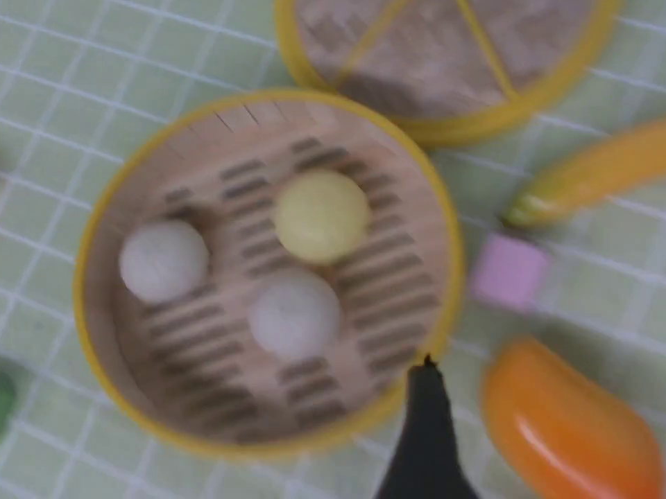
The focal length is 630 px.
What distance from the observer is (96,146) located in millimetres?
460

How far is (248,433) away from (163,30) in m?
0.296

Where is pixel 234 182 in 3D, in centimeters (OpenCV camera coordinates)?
(-6.5, -4.4, 41.6)

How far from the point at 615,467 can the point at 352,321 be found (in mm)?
158

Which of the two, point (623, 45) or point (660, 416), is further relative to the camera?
point (623, 45)

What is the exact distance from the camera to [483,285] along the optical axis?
0.368 metres

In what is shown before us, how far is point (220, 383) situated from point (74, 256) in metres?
0.152

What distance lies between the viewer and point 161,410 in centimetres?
37.6

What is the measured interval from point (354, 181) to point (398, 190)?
28 mm

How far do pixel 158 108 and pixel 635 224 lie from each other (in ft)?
1.078

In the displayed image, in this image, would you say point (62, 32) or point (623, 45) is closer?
point (623, 45)

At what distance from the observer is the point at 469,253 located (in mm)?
402

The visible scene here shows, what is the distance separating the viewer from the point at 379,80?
0.408 meters

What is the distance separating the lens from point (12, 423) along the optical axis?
1.437 feet

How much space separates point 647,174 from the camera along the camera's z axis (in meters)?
0.370

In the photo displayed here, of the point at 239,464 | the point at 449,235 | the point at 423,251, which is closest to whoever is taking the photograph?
the point at 449,235

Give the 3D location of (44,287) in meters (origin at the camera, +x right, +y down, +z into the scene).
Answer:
(-0.207, 0.028, 0.451)

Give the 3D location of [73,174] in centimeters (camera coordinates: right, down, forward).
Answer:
(-19.0, -5.4, 46.0)

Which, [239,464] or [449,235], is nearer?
[449,235]

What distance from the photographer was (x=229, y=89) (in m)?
0.441

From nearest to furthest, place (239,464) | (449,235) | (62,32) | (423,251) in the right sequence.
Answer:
(449,235) < (423,251) < (239,464) < (62,32)

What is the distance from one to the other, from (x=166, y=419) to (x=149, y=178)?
0.149m

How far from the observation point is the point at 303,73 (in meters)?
0.416
